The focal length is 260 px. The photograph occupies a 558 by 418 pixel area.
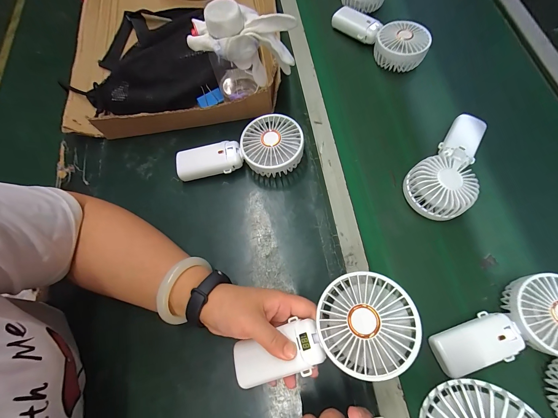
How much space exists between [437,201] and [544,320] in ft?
0.555

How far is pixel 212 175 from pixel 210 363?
24.5 centimetres

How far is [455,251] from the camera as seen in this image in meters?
0.359

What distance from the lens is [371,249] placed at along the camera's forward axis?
368 millimetres

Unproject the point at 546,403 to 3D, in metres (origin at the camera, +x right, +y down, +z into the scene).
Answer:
(0.299, 0.218, 0.290)

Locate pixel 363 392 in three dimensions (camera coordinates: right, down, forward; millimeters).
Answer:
(95, 207, 292)

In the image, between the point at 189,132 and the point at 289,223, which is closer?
the point at 289,223

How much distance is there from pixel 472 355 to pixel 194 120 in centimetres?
46.8

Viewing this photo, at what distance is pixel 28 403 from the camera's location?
186 millimetres

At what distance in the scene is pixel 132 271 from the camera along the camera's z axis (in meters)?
0.287

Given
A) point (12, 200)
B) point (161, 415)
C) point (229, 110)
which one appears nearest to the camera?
point (12, 200)

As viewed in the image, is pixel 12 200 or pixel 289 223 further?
pixel 289 223

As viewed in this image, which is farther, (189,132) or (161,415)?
(189,132)

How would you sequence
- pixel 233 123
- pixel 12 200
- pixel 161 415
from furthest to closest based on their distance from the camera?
pixel 233 123
pixel 161 415
pixel 12 200

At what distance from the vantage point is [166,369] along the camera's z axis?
1.005 feet

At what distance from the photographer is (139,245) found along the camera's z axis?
0.295m

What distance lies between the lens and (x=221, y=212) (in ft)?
1.227

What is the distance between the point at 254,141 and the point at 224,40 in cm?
12.3

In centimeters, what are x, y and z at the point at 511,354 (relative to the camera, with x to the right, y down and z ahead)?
(25.9, 16.2, 29.0)

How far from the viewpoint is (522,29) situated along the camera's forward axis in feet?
1.557

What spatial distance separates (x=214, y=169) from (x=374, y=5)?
1.518 feet

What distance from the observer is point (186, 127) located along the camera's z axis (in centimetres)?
41.7

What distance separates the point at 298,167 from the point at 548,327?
0.347 metres
